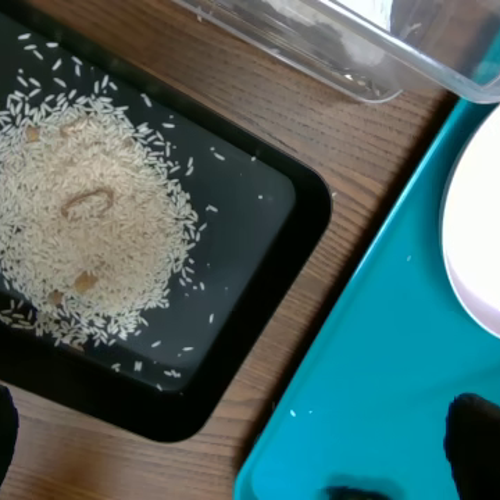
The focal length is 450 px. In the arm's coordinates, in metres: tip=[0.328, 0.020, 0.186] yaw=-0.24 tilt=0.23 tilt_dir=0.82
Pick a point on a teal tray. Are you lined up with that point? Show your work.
Teal tray: at (403, 353)
Spot straight below the gripper: (198, 227)
Gap right in the picture ≈ 0.143 m
Gap up in the picture ≈ -0.094 m
Picture right, in the arm's axes = (cos(yaw), sin(yaw)) = (cos(-0.24), sin(-0.24)) = (0.971, -0.238)
Picture up, in the arm's axes = (-sin(yaw), cos(yaw)) = (0.238, 0.971)
Move = gap right × picture right + gap up × picture up = 0.143 × (0.971, -0.238) + (-0.094) × (0.238, 0.971) = (0.116, -0.125) m
Target = tip + move = (0.328, 0.020) + (0.116, -0.125) = (0.444, -0.105) m
Distance to move = √(0.116² + (-0.125)²) = 0.171 m
Lined up (within 0.02 m)? 0.171 ≥ 0.02, so no
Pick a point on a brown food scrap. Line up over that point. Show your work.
Brown food scrap: at (85, 282)
Spot straight below the gripper: (198, 227)
Gap right in the picture ≈ -0.069 m
Gap up in the picture ≈ -0.032 m
Picture right, in the arm's axes = (cos(yaw), sin(yaw)) = (cos(-0.24), sin(-0.24)) = (0.971, -0.238)
Picture up, in the arm's axes = (-sin(yaw), cos(yaw)) = (0.238, 0.971)
Move = gap right × picture right + gap up × picture up = -0.069 × (0.971, -0.238) + (-0.032) × (0.238, 0.971) = (-0.075, -0.015) m
Target = tip + move = (0.328, 0.020) + (-0.075, -0.015) = (0.253, 0.005) m
Distance to move = √((-0.075)² + (-0.015)²) = 0.076 m
Lined up already (within 0.02 m)? 0.076 ≥ 0.02, so no
